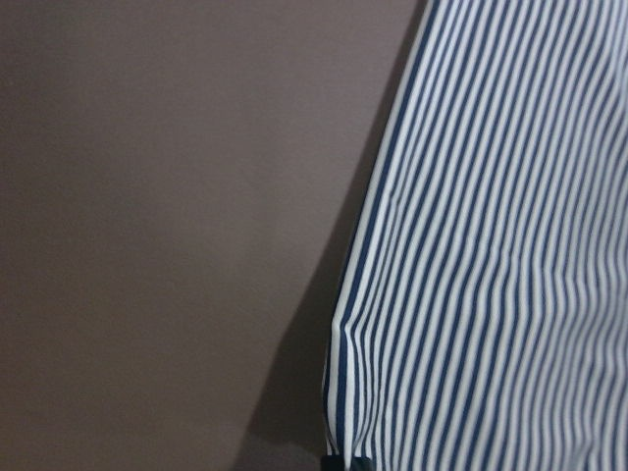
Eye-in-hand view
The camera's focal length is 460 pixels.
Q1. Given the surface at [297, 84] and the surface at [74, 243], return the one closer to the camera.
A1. The surface at [74, 243].

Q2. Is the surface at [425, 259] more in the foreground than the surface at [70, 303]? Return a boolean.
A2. False

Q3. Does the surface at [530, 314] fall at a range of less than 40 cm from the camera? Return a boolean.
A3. True

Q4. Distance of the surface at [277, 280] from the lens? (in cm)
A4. 17.4 cm.

